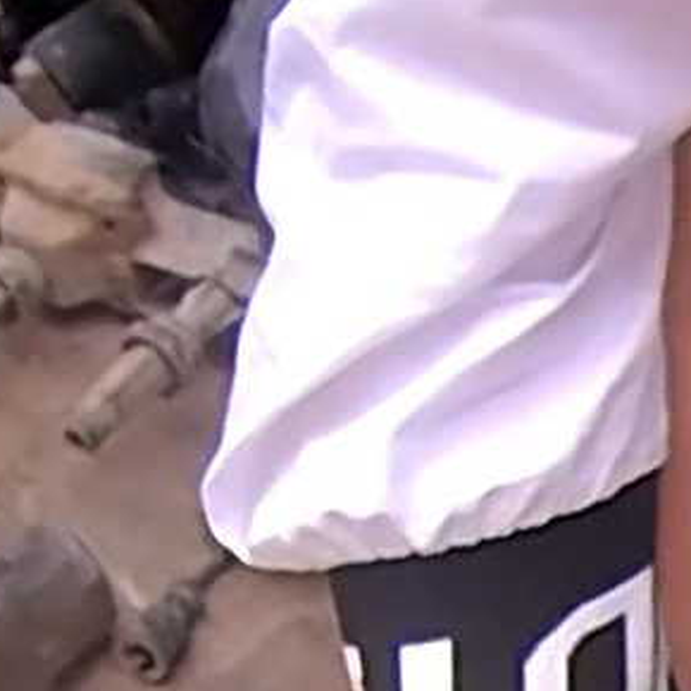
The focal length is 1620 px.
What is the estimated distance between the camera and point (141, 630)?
1.839 ft

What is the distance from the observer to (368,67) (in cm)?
29.3

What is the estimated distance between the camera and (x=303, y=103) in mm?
317

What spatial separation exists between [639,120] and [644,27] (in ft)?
0.057

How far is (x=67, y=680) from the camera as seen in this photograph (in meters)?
0.551

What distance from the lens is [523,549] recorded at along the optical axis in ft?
1.000

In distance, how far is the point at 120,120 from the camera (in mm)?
734

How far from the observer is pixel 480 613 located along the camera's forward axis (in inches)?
12.04

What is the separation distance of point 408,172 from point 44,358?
1.335 ft

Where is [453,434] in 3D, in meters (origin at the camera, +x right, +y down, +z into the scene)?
(0.020, 0.017, 0.302)

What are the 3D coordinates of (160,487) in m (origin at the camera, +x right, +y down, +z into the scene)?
(-0.070, 0.054, 0.615)

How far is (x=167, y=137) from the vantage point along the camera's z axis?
0.741 metres

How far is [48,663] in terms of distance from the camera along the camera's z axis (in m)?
0.541

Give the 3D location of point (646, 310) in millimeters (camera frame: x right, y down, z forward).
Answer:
(57, -7, 309)

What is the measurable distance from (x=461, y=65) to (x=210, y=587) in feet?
1.128
